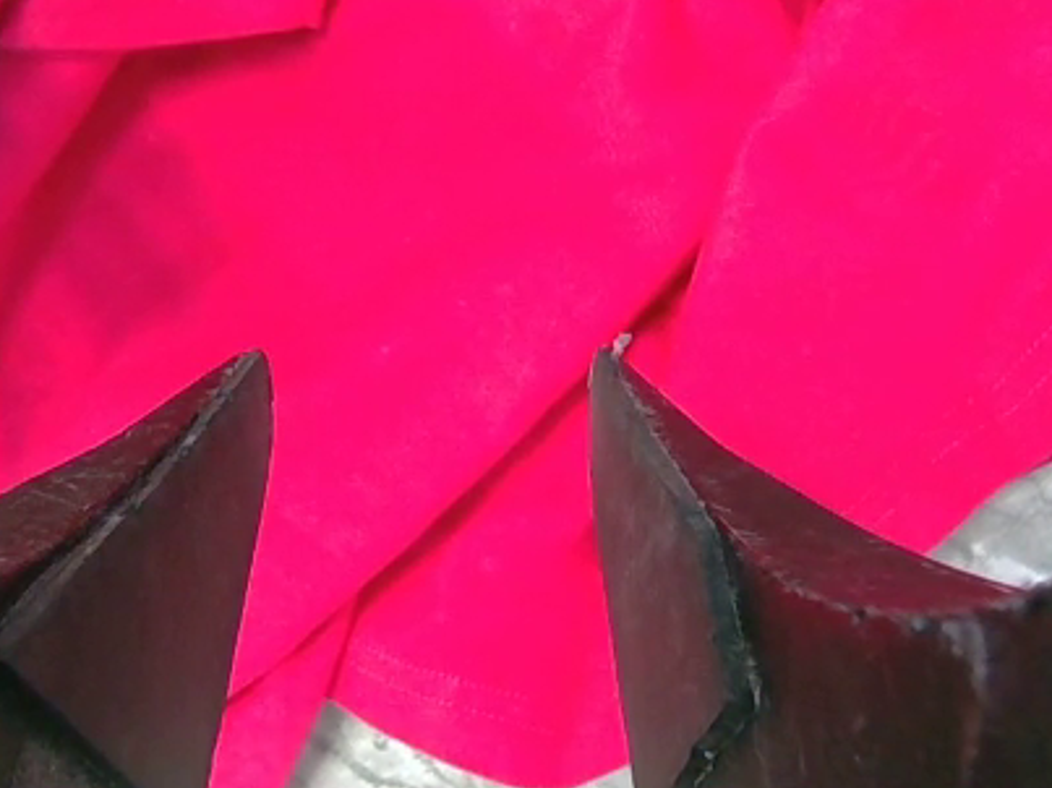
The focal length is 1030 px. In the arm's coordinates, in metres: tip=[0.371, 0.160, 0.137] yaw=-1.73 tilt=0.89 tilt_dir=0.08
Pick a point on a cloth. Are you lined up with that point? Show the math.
Cloth: at (432, 11)
Going straight down, the gripper lands at: (566, 319)
Offset right in the picture ~ -0.038 m
Offset up in the picture ~ 0.078 m
Picture right, in the arm's axes = (cos(yaw), sin(yaw)) = (cos(-1.73), sin(-1.73)) = (-0.159, -0.987)
Picture up, in the arm's axes = (-sin(yaw), cos(yaw)) = (0.987, -0.159)
Move = offset right * picture right + offset up * picture up = -0.038 * (-0.159, -0.987) + 0.078 * (0.987, -0.159) = (0.083, 0.025) m
Target = tip + move = (0.371, 0.160) + (0.083, 0.025) = (0.454, 0.185) m
Length of the move = sqrt(0.083**2 + 0.025**2) = 0.087 m
Lined up (within 0.02 m)? 0.087 >= 0.02, so no
